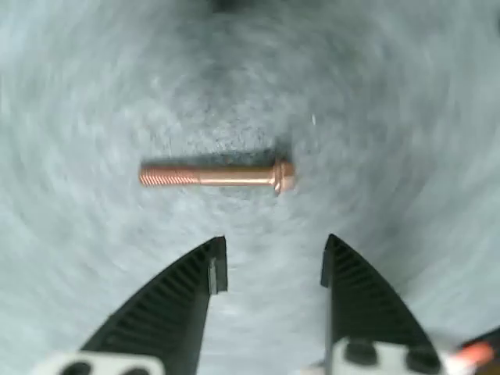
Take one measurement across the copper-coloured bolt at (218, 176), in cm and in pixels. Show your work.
True size ~ 7.8 cm
Edges: (139, 176), (294, 176)
Apparent size = 294 - 139 = 155 px
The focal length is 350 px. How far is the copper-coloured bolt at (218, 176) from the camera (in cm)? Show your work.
Depth = focal length * true size / apparent size = 350 * 7.8 / 155 = 17.6 cm
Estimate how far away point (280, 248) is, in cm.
20.4
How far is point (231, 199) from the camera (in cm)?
18.8
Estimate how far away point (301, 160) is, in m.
0.179
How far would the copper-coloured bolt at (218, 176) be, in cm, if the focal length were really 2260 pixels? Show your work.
Depth = focal length * true size / apparent size = 2260 * 7.8 / 155 = 113.7 cm
